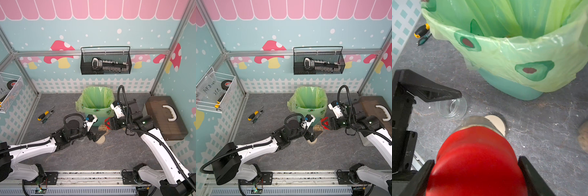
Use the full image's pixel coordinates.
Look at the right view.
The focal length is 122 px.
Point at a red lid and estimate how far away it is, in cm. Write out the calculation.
Position in the image: (476, 165)
Edge pixels: (432, 169), (520, 169)
Apparent size = 520 − 432 = 88 px
True size ≈ 5.9 cm
Distance from the camera = focal length × true size ÷ apparent size = 122 × 5.9 ÷ 88 = 8.2 cm
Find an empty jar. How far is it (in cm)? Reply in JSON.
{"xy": [451, 108], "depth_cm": 43.0}
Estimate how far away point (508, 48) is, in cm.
11.3
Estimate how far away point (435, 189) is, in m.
0.08
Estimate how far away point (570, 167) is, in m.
0.27
